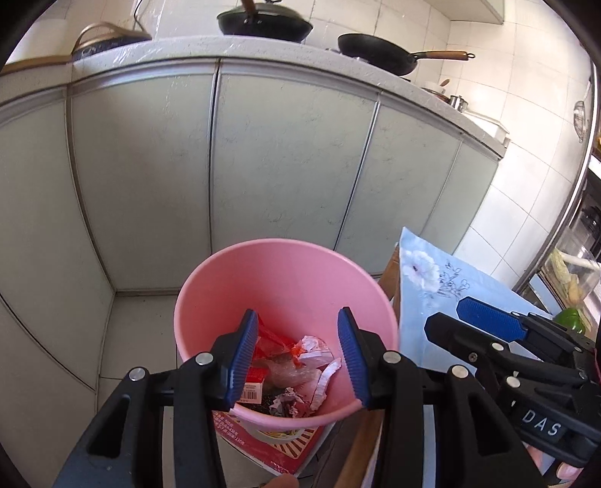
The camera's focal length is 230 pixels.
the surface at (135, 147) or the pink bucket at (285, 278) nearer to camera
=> The pink bucket at (285, 278).
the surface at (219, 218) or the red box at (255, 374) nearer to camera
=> The red box at (255, 374).
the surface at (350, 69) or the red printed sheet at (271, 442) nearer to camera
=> The red printed sheet at (271, 442).
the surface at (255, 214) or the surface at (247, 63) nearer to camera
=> The surface at (247, 63).
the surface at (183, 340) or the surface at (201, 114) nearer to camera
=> The surface at (183, 340).
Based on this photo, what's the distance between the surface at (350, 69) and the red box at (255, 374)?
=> 63.1 cm.
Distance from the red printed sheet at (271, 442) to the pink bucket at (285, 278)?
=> 26.8 cm.
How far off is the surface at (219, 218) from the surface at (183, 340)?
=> 46.7 cm.
